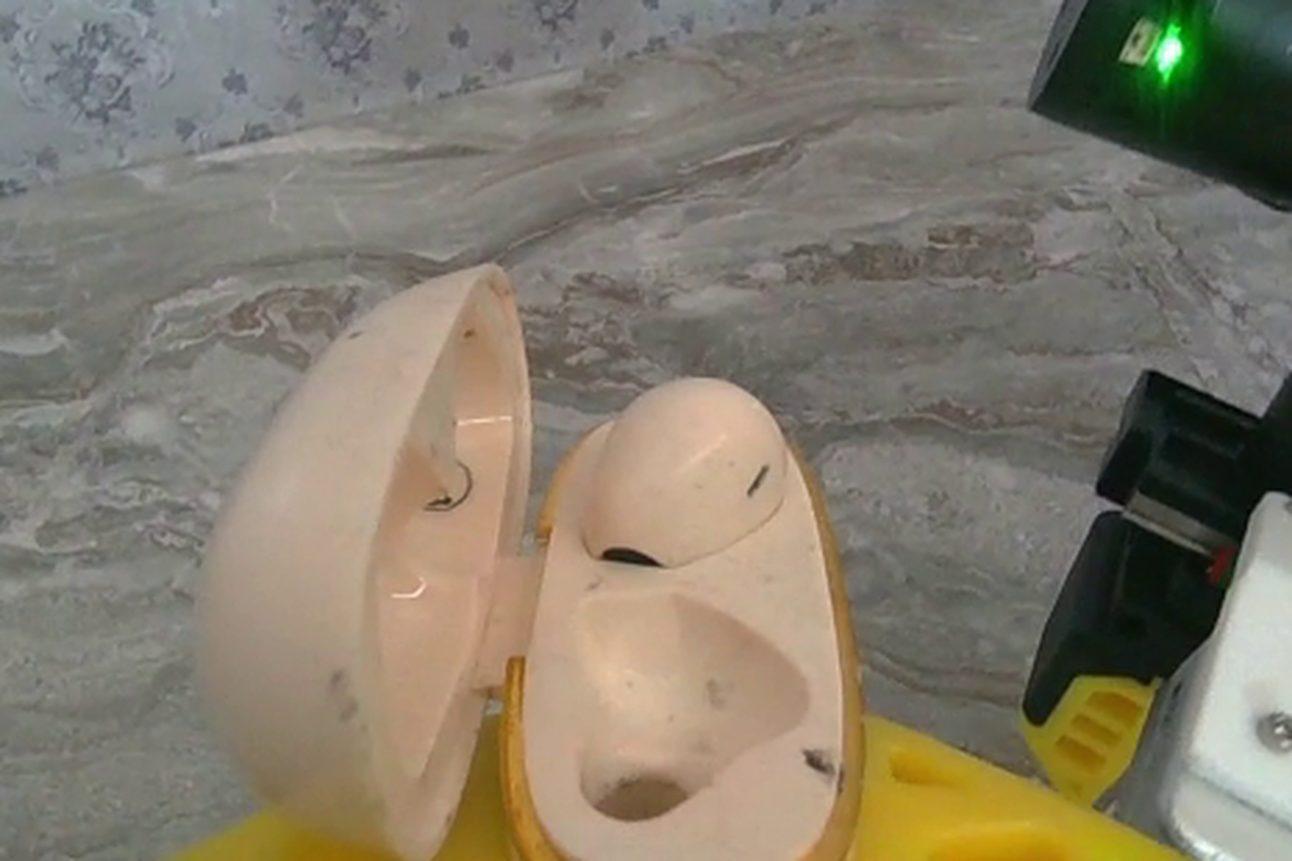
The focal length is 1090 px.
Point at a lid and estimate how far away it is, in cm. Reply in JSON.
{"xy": [373, 523], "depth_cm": 5.9}
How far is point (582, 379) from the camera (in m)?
0.41
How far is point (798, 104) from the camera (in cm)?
57.1
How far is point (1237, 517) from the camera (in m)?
0.21
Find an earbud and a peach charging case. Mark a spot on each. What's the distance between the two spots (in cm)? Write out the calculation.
Earbud: at (693, 462), depth ≈ 8.1 cm
Peach charging case: at (662, 654), depth ≈ 7.3 cm
Offset in the image plane ≈ 1.3 cm
Depth offset = 8.1 − 7.3 = 0.8 cm
Distance = √(offset in the image plane² + depth offset²) = √(1.3² + 0.8²) = 1.5 cm
